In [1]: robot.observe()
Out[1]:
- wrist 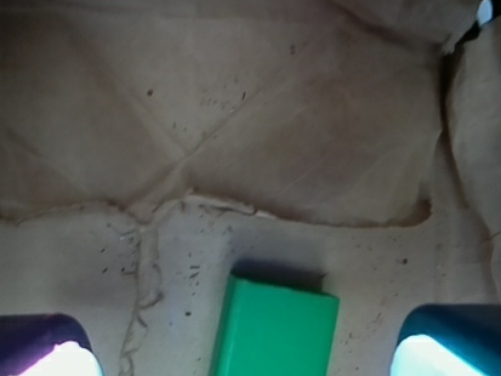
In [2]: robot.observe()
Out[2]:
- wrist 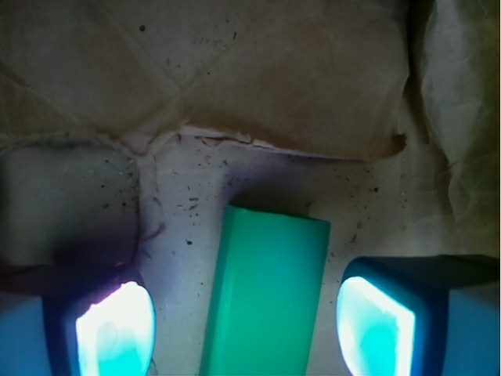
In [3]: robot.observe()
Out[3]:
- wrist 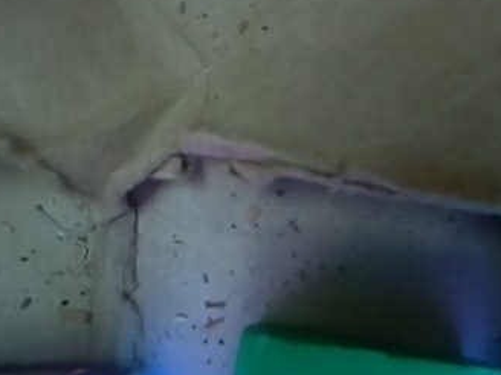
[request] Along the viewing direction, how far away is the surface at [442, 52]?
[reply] 85 millimeters
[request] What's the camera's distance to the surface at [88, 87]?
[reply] 91 millimeters
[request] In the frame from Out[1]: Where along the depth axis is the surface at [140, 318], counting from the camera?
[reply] 109 millimeters
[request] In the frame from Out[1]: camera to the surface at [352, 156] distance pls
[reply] 112 millimeters
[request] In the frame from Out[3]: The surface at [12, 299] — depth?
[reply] 87 millimeters
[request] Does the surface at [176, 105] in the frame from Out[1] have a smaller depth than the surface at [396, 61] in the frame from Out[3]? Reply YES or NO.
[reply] NO
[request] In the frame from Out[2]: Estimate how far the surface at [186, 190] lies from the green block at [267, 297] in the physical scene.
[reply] 38 millimeters
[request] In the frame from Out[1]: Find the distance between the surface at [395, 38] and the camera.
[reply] 119 millimeters
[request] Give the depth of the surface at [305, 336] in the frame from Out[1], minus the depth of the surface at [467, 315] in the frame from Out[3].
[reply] 22 millimeters
